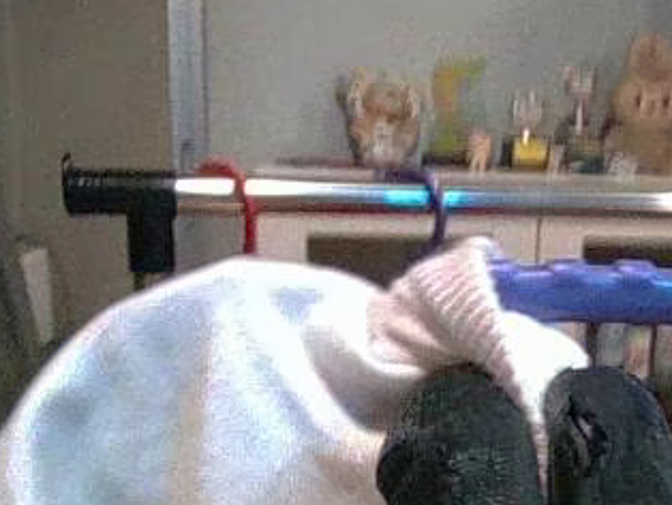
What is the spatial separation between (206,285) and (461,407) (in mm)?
60

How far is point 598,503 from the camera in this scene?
67 mm

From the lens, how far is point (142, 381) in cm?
13.6

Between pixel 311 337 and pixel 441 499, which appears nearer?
pixel 441 499

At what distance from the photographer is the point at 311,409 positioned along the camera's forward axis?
0.12 m

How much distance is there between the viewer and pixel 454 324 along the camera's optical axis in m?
0.10

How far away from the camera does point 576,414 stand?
0.08 meters

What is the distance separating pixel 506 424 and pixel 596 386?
0.01 m

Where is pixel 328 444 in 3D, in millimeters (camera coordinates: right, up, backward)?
(-1, -26, -116)

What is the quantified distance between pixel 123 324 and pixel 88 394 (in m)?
0.01

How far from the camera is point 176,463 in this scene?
0.437 feet

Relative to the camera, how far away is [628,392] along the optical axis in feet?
0.27

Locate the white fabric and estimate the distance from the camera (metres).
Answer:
(452,285), 0.102 metres

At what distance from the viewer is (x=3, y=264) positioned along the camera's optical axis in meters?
1.30

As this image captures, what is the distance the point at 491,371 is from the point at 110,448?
75 millimetres

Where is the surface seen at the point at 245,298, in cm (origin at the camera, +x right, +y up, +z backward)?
(-1.3, -0.7, -12.7)
